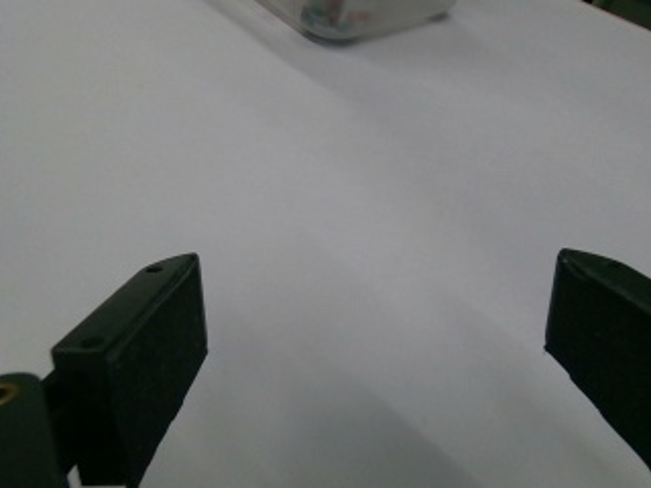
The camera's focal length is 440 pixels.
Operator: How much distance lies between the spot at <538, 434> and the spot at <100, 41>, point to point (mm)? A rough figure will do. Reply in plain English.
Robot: I get 261mm.
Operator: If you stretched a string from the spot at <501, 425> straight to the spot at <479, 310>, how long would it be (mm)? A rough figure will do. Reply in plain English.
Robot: Roughly 40mm.
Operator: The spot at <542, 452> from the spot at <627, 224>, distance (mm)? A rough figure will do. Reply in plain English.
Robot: ~121mm
